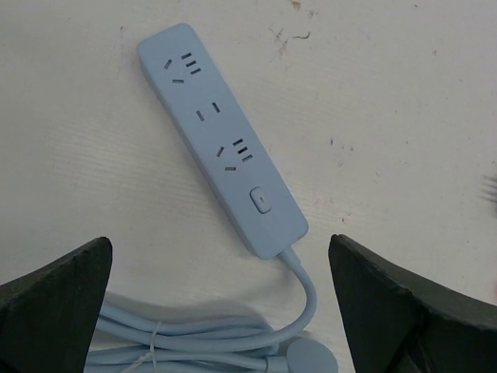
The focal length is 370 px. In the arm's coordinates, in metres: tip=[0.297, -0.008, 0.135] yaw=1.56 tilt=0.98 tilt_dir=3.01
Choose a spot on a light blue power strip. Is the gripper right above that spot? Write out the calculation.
Light blue power strip: at (221, 140)
Going straight down, the gripper lands at: (196, 234)
Gap right in the picture ≈ 0.013 m
Gap up in the picture ≈ 0.064 m
Picture right, in the arm's axes = (cos(yaw), sin(yaw)) = (cos(1.56), sin(1.56)) = (0.011, 1.000)
Picture up, in the arm's axes = (-sin(yaw), cos(yaw)) = (-1.000, 0.011)
Move = gap right × picture right + gap up × picture up = 0.013 × (0.011, 1.000) + 0.064 × (-1.000, 0.011) = (-0.064, 0.014) m
Goal = tip + move = (0.297, -0.008) + (-0.064, 0.014) = (0.233, 0.006) m
Length of the move = √((-0.064)² + 0.014²) = 0.066 m
Lined up (within 0.02 m)? 0.066 ≥ 0.02, so no
